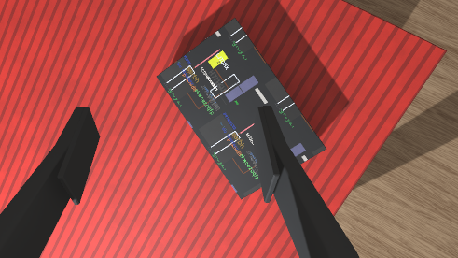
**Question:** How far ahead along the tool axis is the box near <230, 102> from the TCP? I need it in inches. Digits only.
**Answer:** 6.7

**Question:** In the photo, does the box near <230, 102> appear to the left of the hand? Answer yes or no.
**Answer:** no

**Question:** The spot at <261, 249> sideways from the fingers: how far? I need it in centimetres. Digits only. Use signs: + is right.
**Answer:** 11.1

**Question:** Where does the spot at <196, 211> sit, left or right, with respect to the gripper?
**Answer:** right

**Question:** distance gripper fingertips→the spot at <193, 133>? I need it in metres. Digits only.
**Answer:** 0.291

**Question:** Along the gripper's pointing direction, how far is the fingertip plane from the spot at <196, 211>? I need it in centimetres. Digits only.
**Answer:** 10.7

